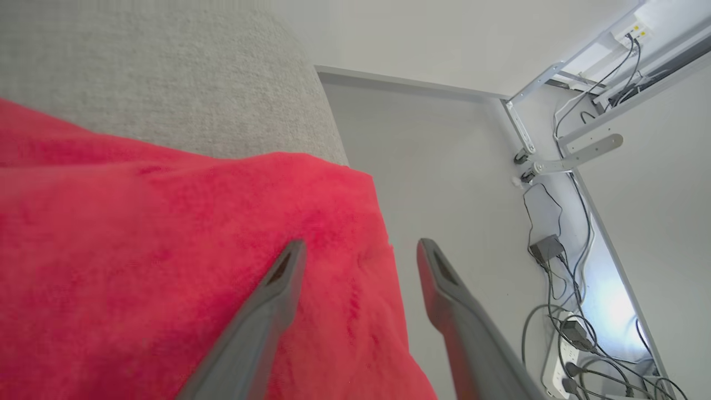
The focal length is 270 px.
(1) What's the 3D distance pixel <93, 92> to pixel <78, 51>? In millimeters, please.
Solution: ~35 millimeters
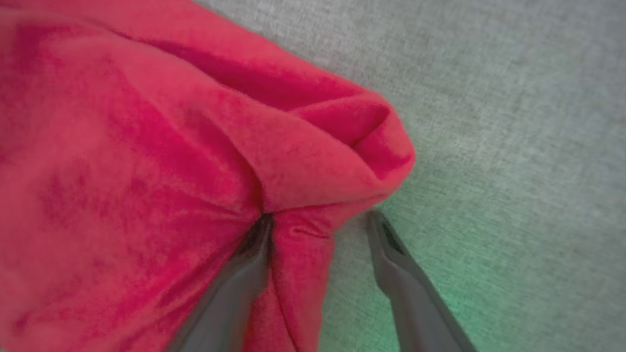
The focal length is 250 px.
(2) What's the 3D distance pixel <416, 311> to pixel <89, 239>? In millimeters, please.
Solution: ~121 millimeters
